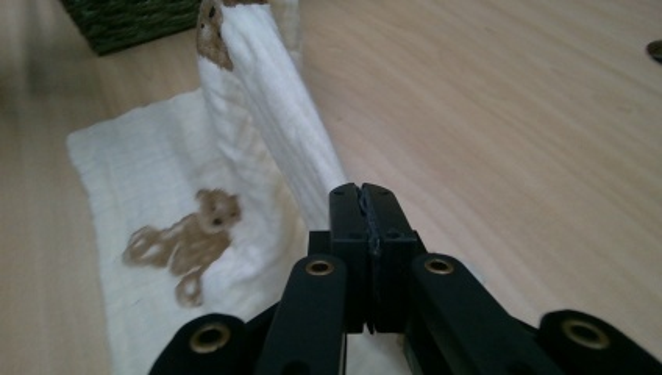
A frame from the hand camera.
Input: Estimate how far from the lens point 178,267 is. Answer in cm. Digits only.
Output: 19.1
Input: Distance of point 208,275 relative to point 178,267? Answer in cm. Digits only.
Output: 1.9
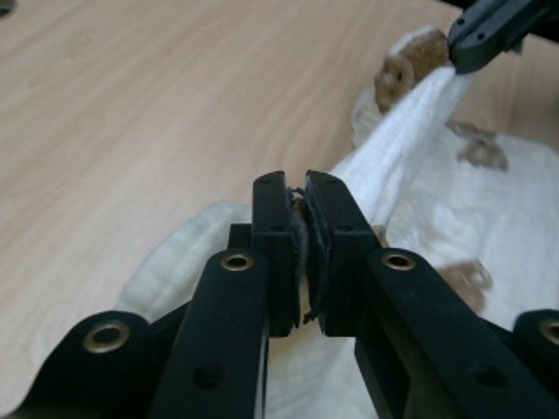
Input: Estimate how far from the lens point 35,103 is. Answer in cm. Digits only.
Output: 25.6
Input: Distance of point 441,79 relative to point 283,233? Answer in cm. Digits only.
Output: 13.7
